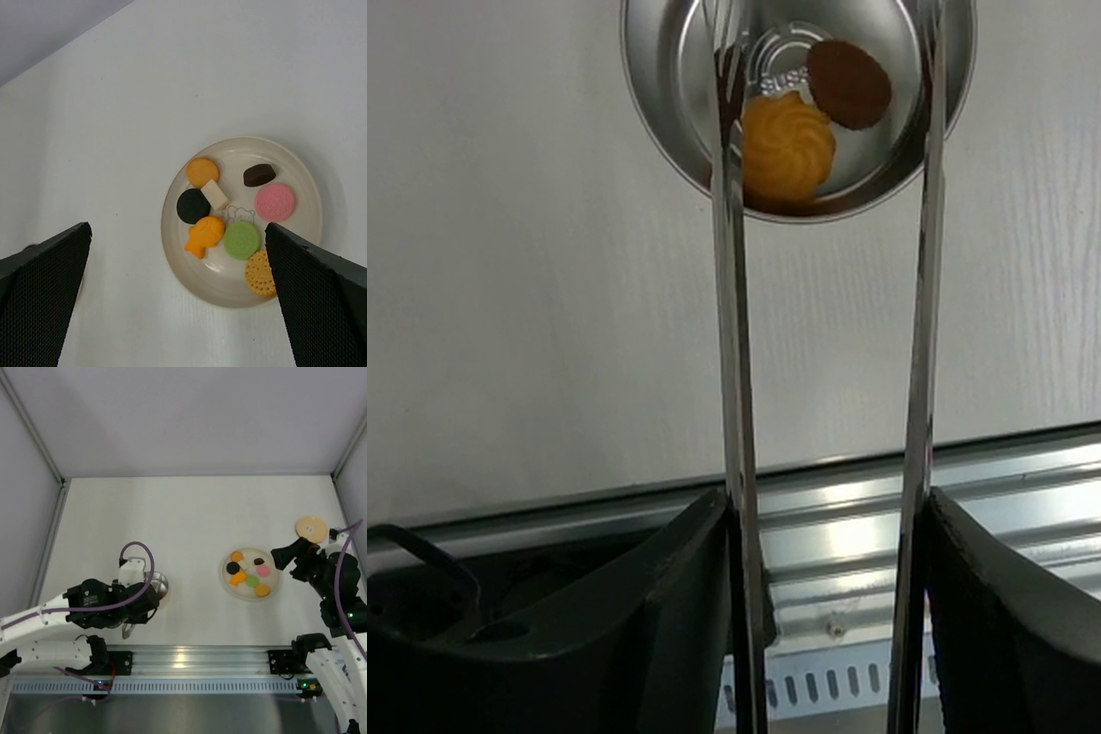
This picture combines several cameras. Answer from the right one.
Operator: Teleop here, how wide is the brown cookie near x=850, y=82 so I can set the jaws? Measure in cm. Roughly is fine.
Robot: 4 centimetres
Operator: How far from the camera would you say the brown cookie near x=850, y=82 is? Measure in cm. Roughly is fine.
Robot: 26 centimetres
Operator: Say how far the steel lunch box near x=664, y=87 is from the brown cookie near x=850, y=82. Measure in cm. Roughly is fine.
Robot: 7 centimetres
Operator: Depth to the orange cookie near x=786, y=148, please. Measure in cm. Roughly is fine.
Robot: 26 centimetres
